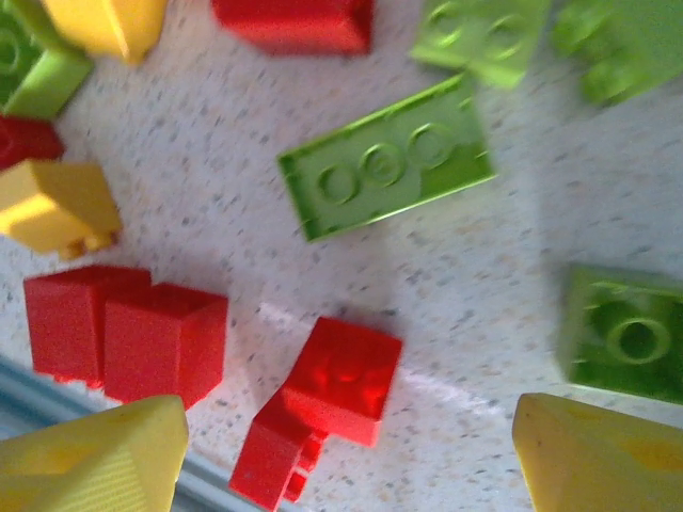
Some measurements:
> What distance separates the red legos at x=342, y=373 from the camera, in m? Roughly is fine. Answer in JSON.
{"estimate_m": 0.14}
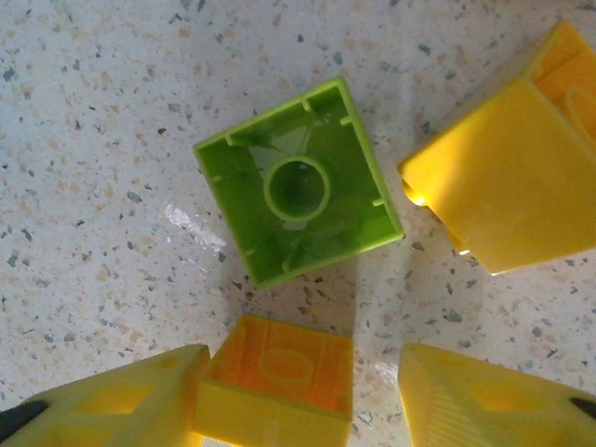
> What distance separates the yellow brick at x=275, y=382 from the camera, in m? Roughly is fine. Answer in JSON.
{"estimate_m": 0.08}
